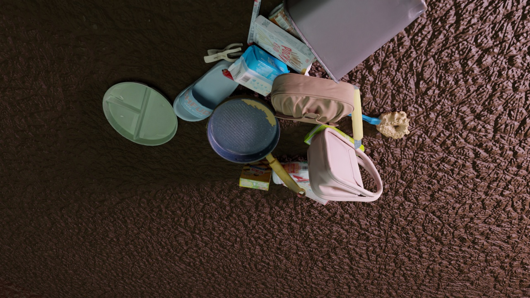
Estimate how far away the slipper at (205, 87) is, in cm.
103.1
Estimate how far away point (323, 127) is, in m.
1.095
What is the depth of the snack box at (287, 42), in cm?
88.4
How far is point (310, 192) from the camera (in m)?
1.209
